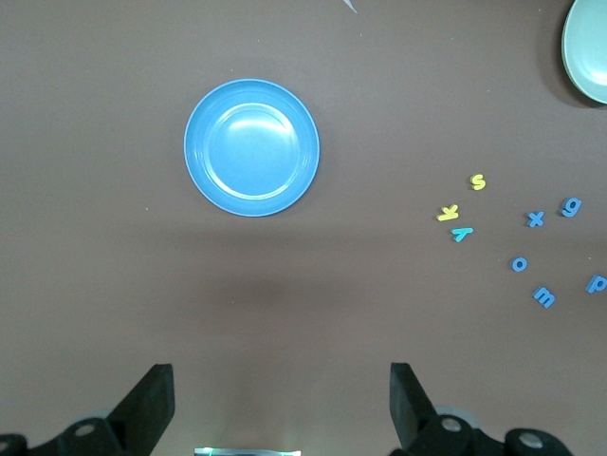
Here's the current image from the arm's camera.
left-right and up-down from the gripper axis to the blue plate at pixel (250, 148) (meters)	0.074 left, then 0.153 up
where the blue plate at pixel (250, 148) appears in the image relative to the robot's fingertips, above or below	above
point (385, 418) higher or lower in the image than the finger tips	lower
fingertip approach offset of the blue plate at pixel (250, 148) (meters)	0.405
